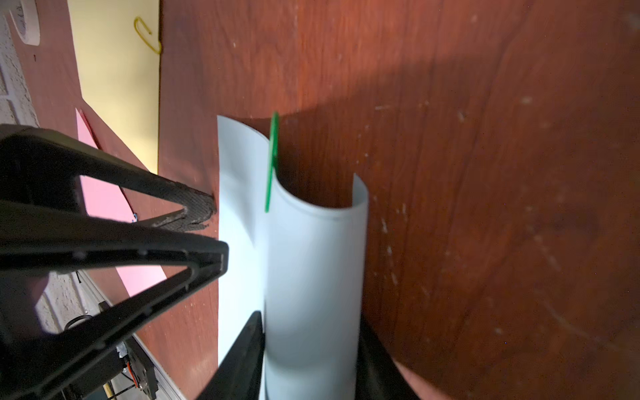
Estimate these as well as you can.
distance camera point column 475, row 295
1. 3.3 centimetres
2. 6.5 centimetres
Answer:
2.
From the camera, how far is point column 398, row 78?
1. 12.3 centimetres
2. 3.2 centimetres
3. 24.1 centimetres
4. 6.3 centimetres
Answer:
4.
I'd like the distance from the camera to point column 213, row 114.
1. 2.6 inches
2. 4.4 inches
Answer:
2.
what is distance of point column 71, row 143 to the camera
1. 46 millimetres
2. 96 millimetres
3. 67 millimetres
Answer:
2.
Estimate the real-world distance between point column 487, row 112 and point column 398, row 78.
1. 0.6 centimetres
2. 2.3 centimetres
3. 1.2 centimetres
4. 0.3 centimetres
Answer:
2.
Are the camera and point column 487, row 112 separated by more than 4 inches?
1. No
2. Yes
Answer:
1.
